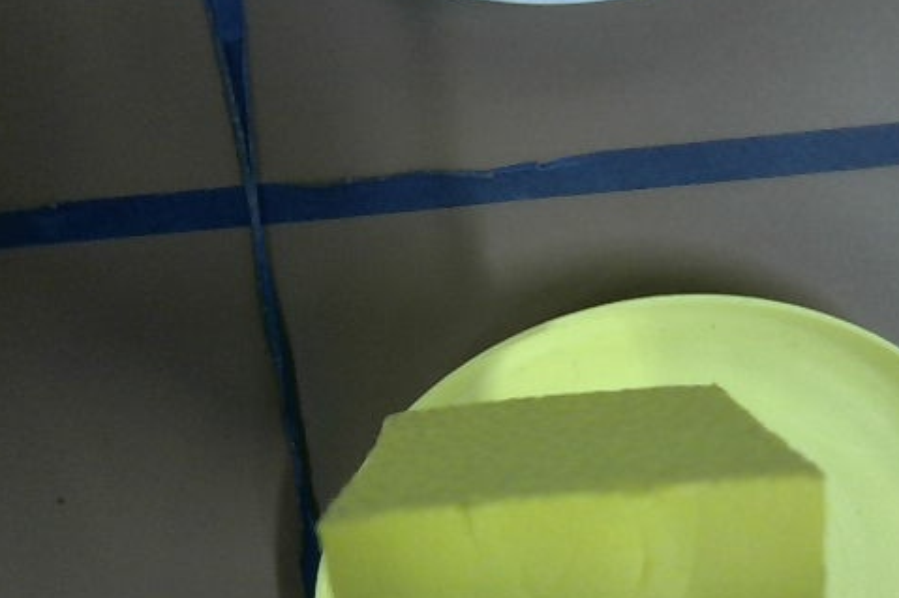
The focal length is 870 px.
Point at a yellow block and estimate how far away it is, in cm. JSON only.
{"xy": [573, 574], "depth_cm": 10.6}
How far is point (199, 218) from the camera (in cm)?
22.4
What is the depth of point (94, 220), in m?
0.22
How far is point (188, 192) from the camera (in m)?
0.22
